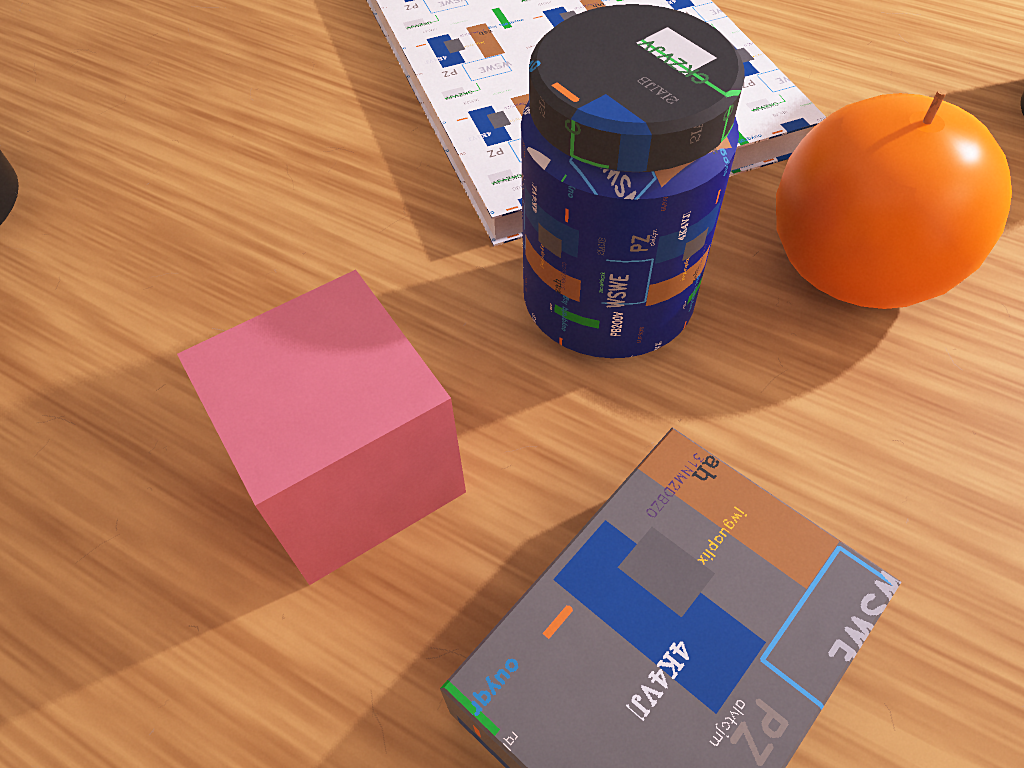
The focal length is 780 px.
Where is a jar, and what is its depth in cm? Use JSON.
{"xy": [624, 174], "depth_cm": 19.8}
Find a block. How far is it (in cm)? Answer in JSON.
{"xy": [330, 422], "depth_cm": 19.0}
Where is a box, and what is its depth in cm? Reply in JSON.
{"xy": [673, 630], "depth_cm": 18.3}
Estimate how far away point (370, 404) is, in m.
0.193
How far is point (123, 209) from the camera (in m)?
0.310
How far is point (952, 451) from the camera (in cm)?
24.1
